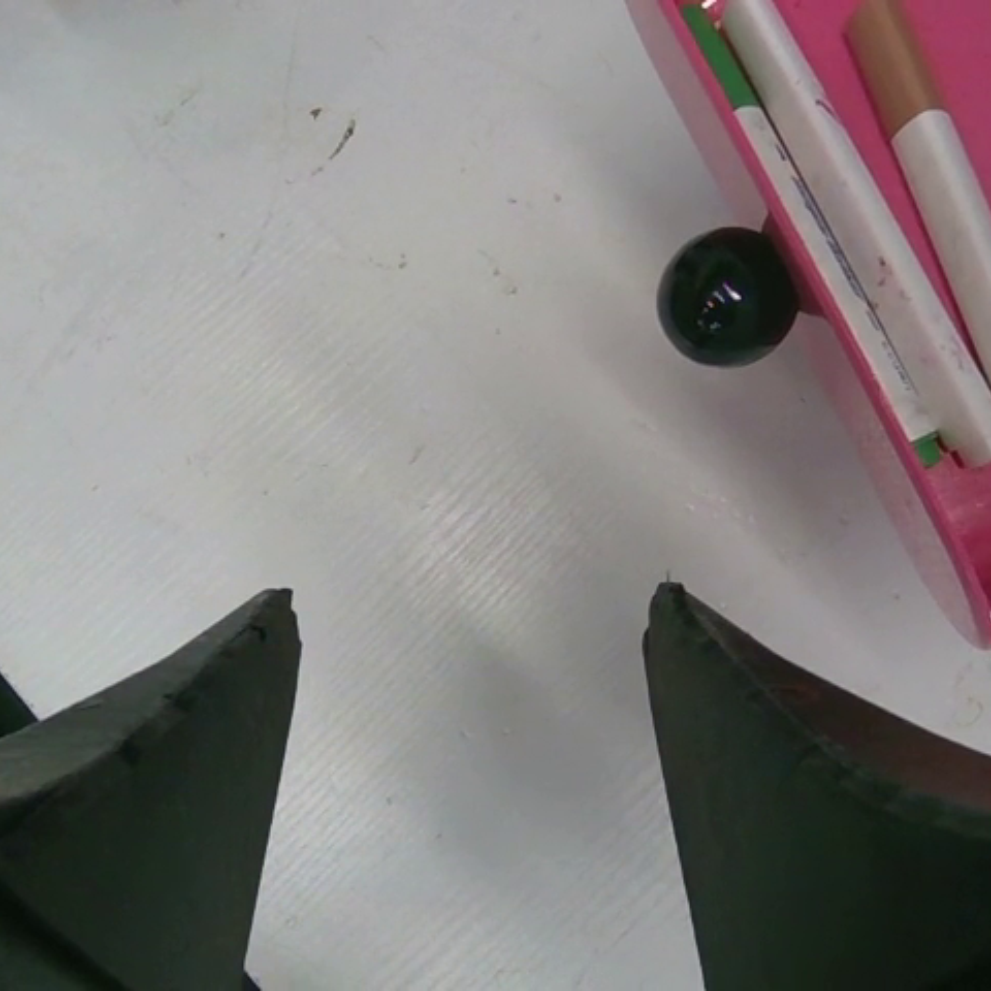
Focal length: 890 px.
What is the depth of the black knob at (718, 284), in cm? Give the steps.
True span ≈ 2.9 cm
Edges: (695, 238), (756, 360)
Apparent span = √((756 - 695)² + (360 - 238)²) = 136 px
Depth = focal length × true span / apparent span = 890 × 2.9 / 136 = 19.0 cm
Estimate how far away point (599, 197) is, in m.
0.331
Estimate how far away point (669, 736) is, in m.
0.131
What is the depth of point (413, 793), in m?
0.310
